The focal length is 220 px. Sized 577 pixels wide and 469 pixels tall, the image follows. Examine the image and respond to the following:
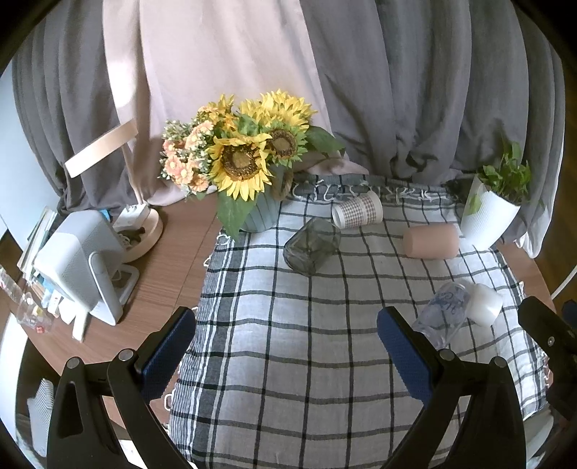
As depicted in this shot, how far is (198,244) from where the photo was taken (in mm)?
458

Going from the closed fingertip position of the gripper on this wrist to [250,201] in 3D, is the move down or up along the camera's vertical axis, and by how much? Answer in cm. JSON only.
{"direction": "up", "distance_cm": 9.6}

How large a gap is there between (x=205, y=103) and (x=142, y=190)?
33.8cm

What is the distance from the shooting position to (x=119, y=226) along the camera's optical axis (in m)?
0.440

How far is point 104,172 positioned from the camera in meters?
0.513

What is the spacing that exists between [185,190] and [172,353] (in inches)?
10.24

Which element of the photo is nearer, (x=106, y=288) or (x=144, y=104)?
(x=106, y=288)

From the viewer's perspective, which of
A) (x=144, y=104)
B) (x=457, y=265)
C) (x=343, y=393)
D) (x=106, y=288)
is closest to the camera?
(x=343, y=393)

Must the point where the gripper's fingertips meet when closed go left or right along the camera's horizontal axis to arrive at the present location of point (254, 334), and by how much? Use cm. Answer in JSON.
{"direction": "left", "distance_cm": 4.8}

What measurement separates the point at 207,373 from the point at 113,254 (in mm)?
265

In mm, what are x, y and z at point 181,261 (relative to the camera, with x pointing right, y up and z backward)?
(-220, -33, -428)

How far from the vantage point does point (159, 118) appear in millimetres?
451

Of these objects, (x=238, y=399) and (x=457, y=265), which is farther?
(x=457, y=265)

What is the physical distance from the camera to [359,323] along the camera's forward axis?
1.026 ft

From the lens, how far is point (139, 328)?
321 mm

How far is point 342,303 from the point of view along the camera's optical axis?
33.9 centimetres

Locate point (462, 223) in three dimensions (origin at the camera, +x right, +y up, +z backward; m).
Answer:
(0.443, 0.056, -0.425)

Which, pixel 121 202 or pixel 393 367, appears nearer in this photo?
pixel 393 367

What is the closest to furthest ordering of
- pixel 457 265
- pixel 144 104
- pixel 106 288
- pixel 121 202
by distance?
pixel 106 288, pixel 457 265, pixel 144 104, pixel 121 202

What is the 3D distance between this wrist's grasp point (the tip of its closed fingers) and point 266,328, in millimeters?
210

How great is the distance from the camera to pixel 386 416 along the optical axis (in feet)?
0.684

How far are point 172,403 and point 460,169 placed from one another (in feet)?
2.814

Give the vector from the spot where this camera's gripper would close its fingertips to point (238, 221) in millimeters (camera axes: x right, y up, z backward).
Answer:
(-69, 69, -184)

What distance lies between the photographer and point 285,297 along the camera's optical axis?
0.354 meters

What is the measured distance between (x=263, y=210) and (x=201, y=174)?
167mm

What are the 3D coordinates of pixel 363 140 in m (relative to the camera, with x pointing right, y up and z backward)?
(0.194, 0.262, -0.489)

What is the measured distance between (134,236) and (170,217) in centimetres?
12.9
